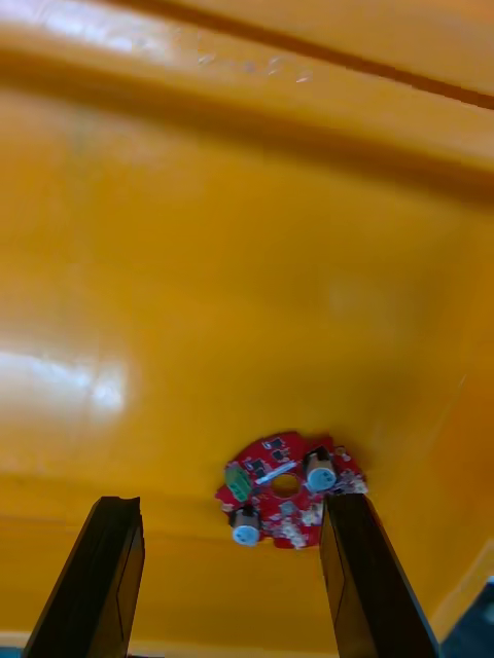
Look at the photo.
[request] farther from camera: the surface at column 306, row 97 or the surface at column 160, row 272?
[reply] surface at column 160, row 272
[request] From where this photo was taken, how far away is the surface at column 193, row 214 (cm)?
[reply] 18.6
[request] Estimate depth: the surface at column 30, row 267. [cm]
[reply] 19.4
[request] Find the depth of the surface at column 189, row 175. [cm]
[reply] 17.9
